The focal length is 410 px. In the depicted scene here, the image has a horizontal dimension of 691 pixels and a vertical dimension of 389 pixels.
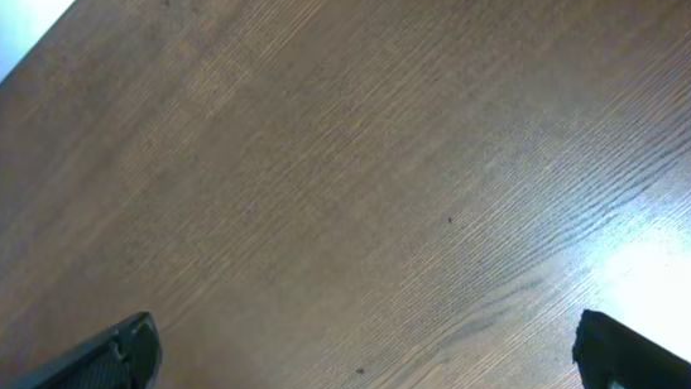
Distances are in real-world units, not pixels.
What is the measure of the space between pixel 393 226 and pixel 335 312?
8.5cm

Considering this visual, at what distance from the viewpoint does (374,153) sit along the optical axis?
1.052 ft

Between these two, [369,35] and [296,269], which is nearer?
[369,35]

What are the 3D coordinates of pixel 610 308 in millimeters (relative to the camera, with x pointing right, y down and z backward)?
(206, 89, -312)

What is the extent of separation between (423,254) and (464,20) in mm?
182

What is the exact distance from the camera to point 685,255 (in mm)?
302

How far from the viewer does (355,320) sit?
1.097ft

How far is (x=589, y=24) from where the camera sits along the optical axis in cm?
29.5

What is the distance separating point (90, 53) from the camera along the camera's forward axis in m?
0.338

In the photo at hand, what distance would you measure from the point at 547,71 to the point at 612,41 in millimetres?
51

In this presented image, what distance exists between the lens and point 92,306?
1.173ft

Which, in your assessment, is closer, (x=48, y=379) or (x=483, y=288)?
(x=48, y=379)

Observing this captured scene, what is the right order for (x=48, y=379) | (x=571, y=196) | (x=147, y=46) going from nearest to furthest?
(x=48, y=379) < (x=571, y=196) < (x=147, y=46)

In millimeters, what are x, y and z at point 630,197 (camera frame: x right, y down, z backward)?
(217, 2, -302)

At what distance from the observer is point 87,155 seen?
0.346m

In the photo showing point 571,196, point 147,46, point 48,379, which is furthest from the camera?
point 147,46

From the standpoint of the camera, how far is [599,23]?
0.294 meters

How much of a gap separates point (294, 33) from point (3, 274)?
328 mm

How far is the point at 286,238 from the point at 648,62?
1.004ft

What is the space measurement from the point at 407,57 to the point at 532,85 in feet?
0.318

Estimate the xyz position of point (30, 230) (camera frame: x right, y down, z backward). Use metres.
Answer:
(-0.270, 0.031, -0.358)

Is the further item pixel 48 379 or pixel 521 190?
pixel 521 190

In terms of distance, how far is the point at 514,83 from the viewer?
305 mm
